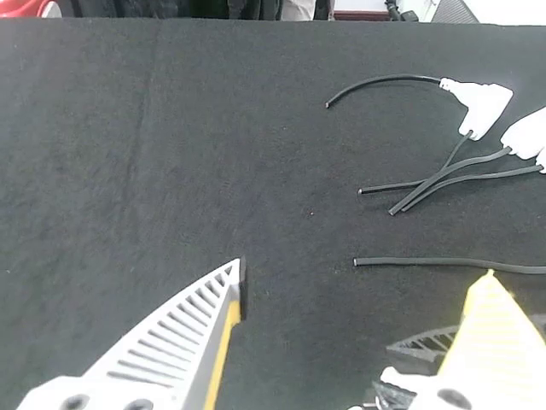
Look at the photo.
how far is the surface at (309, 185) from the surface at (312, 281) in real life 3.3 in
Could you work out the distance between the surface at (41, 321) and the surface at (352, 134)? 11.1 in
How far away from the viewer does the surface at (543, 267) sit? 11.2 in
